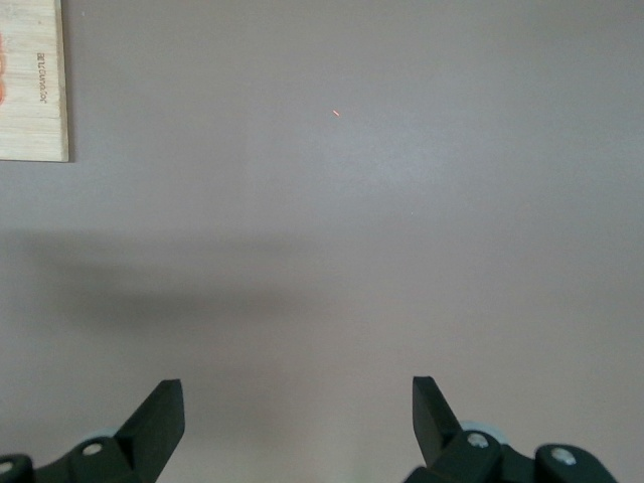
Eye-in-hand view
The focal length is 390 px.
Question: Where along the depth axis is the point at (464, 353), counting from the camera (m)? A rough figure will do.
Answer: Somewhere near 0.65 metres.

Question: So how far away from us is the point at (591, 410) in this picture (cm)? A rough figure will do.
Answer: I'd say 66 centimetres.

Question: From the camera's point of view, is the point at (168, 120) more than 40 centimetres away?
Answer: yes

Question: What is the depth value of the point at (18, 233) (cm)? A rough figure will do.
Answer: Looks like 62 centimetres.

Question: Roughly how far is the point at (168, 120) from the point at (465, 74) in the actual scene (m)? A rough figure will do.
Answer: Roughly 0.46 metres in a straight line.

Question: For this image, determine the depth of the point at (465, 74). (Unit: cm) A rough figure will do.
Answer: 59 centimetres, roughly.

